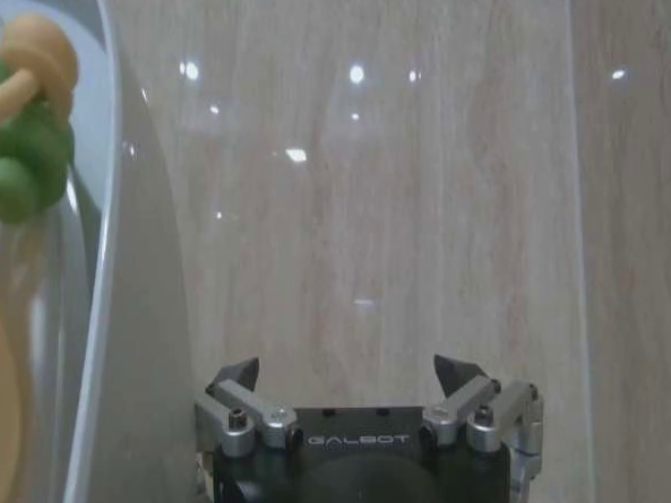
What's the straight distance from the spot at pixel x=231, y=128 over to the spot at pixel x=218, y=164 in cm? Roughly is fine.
About 5 centimetres
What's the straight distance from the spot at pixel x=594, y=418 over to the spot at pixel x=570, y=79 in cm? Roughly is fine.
About 40 centimetres
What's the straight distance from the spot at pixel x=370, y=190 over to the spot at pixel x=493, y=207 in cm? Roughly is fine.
About 20 centimetres
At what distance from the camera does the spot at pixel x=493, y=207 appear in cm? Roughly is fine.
About 58 centimetres
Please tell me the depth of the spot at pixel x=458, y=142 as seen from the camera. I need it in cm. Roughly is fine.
About 60 centimetres
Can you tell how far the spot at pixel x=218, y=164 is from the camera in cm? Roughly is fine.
About 60 centimetres
